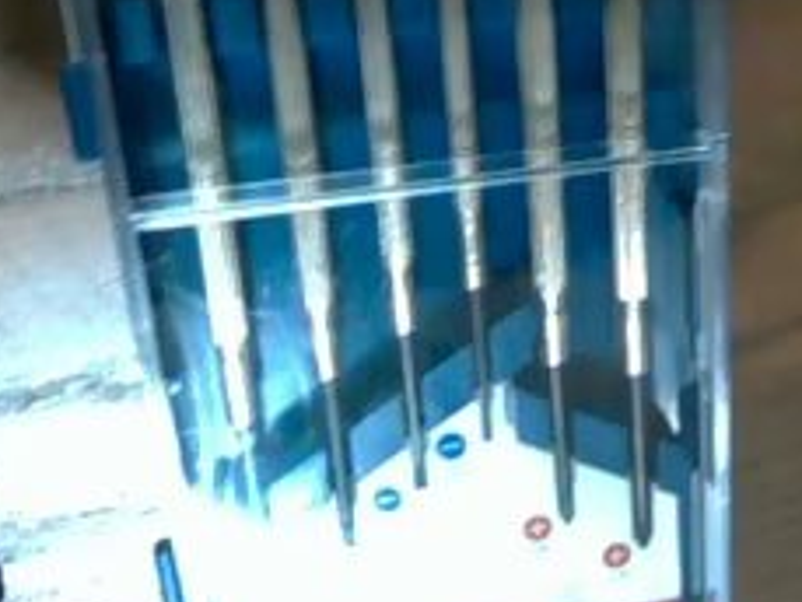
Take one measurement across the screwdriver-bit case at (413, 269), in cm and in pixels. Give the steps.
Actual span ≈ 7.7 cm
Endpoints: (126, 287), (731, 251)
Apparent span = √((731 - 126)² + (287 - 251)²) = 606 px
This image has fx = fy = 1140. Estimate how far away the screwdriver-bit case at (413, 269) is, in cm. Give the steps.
Distance = focal length · actual span / apparent span = 1140 · 7.7 / 606 = 14.5 cm
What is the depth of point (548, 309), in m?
0.147
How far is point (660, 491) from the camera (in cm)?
16.3
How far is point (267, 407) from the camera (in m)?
0.145
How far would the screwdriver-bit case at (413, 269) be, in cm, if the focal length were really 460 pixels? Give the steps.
Distance = focal length · actual span / apparent span = 460 · 7.7 / 606 = 5.8 cm
